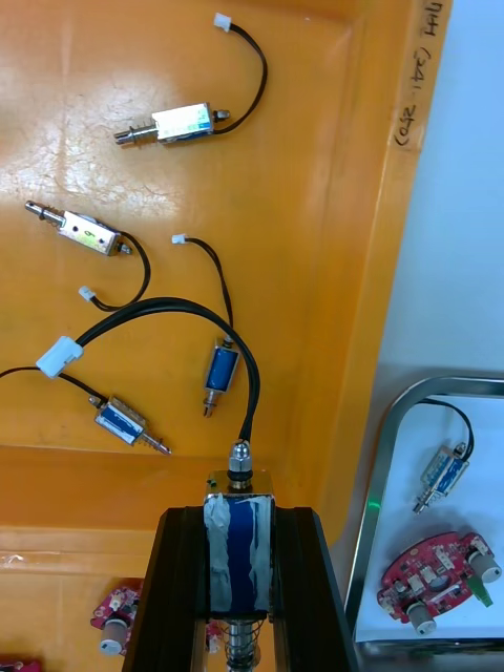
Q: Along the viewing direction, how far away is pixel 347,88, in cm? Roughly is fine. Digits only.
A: 22
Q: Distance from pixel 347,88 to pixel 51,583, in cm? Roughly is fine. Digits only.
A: 37
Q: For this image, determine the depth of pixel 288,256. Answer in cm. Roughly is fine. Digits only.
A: 25
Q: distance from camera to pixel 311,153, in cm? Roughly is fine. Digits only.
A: 23
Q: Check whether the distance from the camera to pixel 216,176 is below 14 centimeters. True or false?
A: False
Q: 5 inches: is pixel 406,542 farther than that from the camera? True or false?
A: True
